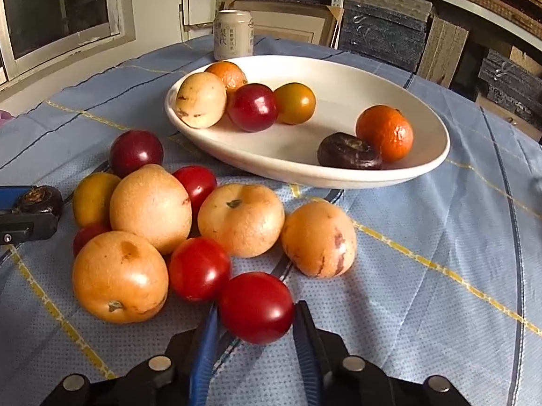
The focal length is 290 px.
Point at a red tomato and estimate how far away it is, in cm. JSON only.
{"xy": [255, 305], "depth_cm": 10.9}
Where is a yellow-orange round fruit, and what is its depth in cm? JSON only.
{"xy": [120, 276], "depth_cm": 10.3}
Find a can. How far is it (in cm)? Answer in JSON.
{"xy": [232, 27], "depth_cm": 34.9}
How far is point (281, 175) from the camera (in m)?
0.16
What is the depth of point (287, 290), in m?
0.12
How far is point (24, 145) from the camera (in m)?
0.25
